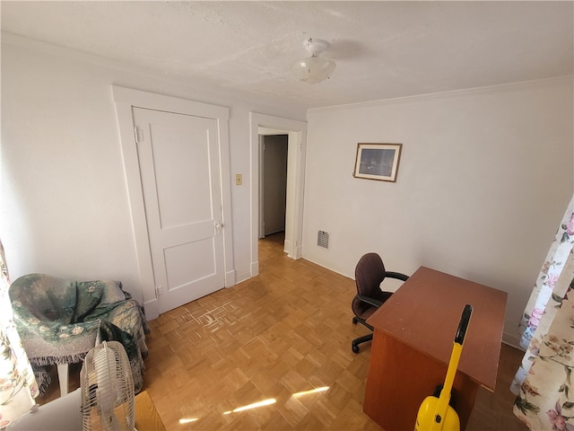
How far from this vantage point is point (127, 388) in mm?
808

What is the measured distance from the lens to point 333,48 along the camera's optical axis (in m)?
1.36

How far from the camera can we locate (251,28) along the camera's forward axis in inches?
46.8

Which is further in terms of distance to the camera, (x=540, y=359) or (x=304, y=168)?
(x=304, y=168)

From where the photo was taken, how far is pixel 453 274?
2.32 meters

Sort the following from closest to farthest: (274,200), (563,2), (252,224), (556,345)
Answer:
1. (563,2)
2. (556,345)
3. (252,224)
4. (274,200)

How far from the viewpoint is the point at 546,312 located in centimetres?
120

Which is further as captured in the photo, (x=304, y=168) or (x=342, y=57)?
(x=304, y=168)

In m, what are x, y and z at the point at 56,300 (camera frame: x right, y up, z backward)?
(-1.69, -0.62, -1.66)

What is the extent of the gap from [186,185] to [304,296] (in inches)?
73.8

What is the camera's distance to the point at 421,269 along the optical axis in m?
2.05

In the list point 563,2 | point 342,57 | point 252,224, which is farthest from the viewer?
point 252,224

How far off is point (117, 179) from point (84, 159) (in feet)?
0.81

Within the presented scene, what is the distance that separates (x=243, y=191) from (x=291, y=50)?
168 centimetres

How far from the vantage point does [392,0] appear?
3.02ft

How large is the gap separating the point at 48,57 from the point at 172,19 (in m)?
1.09

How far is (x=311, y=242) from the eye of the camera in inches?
144

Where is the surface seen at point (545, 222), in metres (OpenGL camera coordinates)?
(2.11, -0.05, -1.84)

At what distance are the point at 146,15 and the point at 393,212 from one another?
2674mm

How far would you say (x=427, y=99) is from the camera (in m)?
2.26

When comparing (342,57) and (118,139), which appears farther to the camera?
(118,139)

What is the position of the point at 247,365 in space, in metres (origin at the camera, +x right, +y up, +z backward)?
(-0.32, -1.23, -1.86)

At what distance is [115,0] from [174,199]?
155 cm
